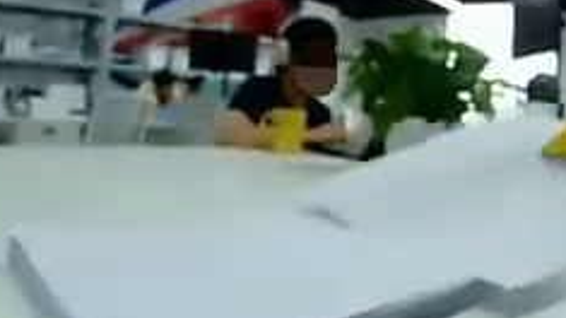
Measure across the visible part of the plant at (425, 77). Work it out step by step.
True size ~ 25.4 cm
Endpoints: (361, 93), (487, 62)
Size in pixels = sqrt((487 - 361)**2 + (93 - 62)**2) = 130 px
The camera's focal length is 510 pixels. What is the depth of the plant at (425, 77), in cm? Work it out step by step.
Distance = focal length * true size / size in pixels = 510 * 25.4 / 130 = 99.6 cm
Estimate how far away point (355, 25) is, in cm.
642.2
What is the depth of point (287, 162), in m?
1.158
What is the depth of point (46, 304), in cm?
22.9
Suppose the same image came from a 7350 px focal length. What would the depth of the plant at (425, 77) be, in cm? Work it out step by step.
Distance = focal length * true size / size in pixels = 7350 * 25.4 / 130 = 1436.1 cm
